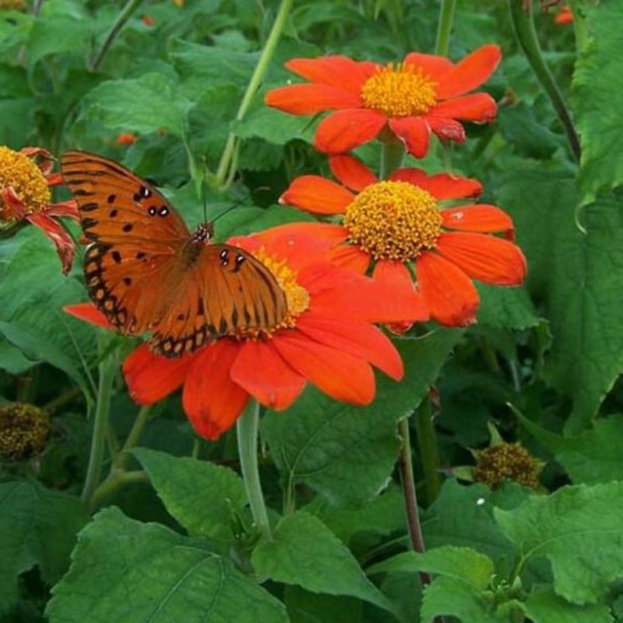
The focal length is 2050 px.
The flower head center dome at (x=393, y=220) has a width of 1.0 in.
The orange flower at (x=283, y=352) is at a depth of 18.3 in.
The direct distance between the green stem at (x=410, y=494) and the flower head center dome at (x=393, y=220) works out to 2.8 in.
